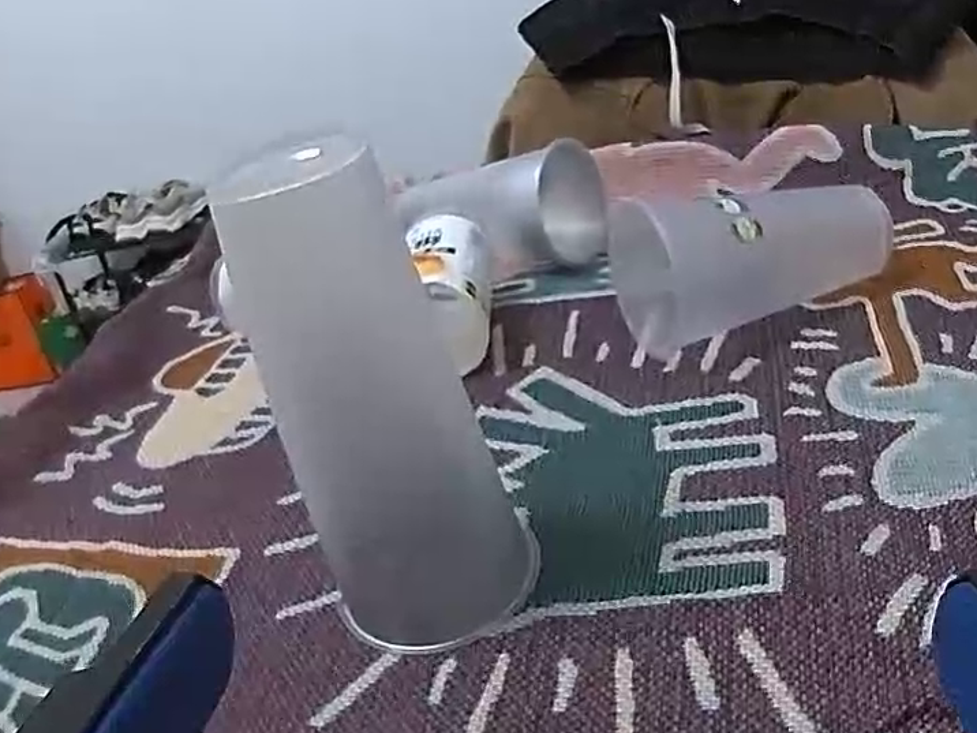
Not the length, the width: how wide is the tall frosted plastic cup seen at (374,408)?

0.064 m

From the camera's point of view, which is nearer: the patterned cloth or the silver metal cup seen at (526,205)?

the patterned cloth

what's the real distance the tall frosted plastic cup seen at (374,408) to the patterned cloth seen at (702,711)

0.147 m

